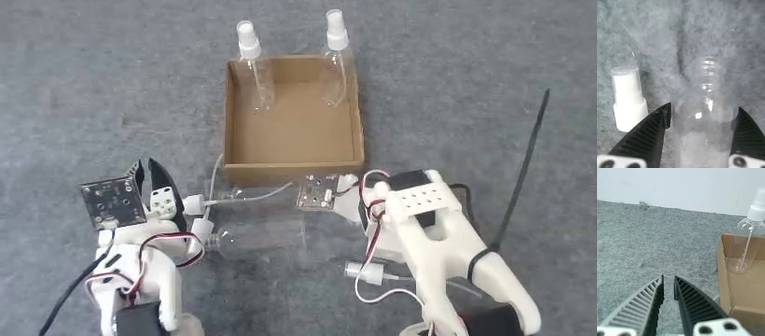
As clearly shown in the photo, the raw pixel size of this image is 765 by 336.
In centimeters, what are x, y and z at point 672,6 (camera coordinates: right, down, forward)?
(-0.6, -5.5, 11.2)

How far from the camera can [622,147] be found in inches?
3.52

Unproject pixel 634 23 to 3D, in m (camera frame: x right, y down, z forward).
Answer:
(-0.034, -0.044, 0.117)

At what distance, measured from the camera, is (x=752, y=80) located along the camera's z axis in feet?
0.438

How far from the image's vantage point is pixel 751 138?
9.3 cm

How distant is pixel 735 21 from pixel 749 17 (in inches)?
0.41

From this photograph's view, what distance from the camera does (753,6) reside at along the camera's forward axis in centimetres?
11.2

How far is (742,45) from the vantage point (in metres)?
0.123

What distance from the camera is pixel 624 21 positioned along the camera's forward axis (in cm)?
11.7

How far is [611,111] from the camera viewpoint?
5.67 inches

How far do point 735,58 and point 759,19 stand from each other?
3.2 centimetres

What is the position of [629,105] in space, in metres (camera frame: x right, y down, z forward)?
(-0.039, 0.017, 0.122)

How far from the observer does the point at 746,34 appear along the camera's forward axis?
0.120m

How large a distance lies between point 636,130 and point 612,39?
6.9 centimetres

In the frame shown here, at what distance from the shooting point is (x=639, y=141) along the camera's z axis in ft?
0.309

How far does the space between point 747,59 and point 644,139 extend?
0.322 feet
